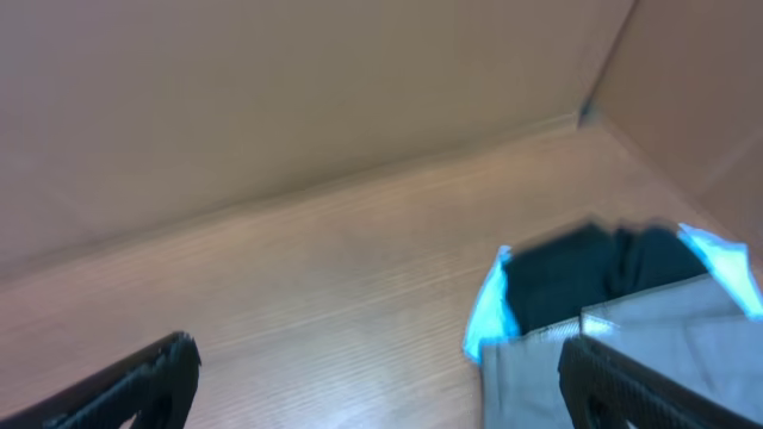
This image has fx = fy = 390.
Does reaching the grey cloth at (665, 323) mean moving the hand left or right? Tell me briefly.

Right.

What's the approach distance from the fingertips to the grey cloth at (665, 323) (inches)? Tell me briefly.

Something like 7.0 inches.

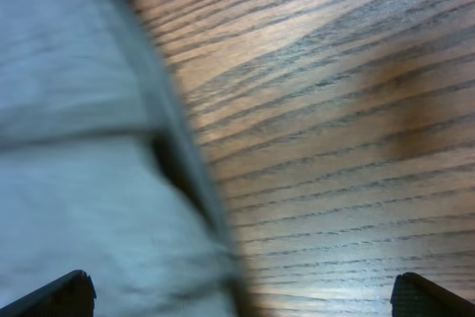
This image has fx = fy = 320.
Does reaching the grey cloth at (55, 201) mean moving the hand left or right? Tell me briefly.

Left.

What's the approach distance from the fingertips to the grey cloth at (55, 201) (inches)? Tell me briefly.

Something like 3.8 inches.

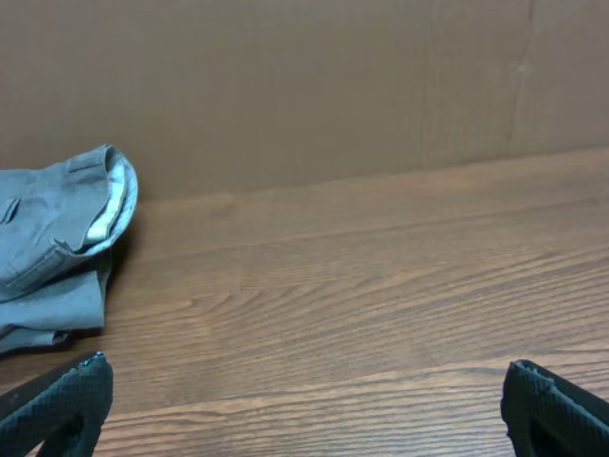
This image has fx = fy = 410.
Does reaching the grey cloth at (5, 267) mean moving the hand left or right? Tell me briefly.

Left.

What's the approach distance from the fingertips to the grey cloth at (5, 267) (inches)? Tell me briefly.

Something like 8.3 inches.

